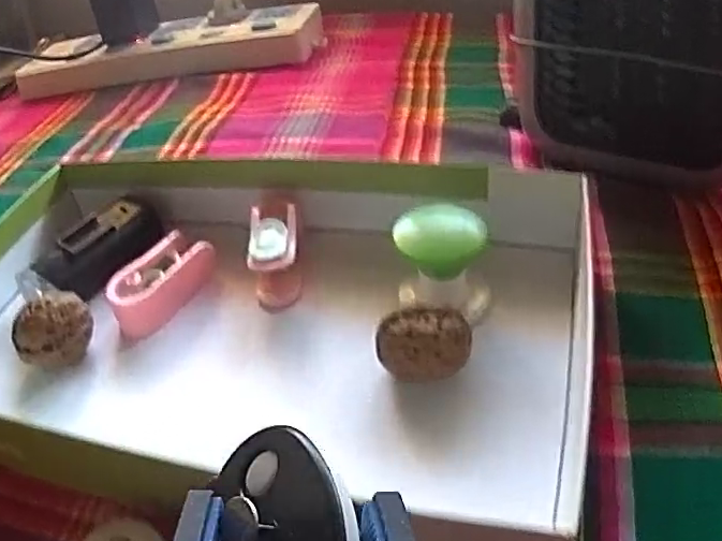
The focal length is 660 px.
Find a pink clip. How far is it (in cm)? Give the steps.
Pixel: (162, 277)
Edge pixels: (116, 317), (212, 244)
Size in the image = √((212 - 116)² + (317 - 244)²) = 121 px
Actual size ≈ 4.8 cm
Distance from the camera = focal length × actual size / size in the image = 660 × 4.8 / 121 = 26.2 cm
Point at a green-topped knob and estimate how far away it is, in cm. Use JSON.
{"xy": [442, 238], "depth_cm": 21.0}
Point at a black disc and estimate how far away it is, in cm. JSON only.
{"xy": [288, 534], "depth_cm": 10.8}
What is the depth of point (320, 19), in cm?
46.7
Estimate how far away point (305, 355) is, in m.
0.23
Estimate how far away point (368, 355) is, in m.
0.22
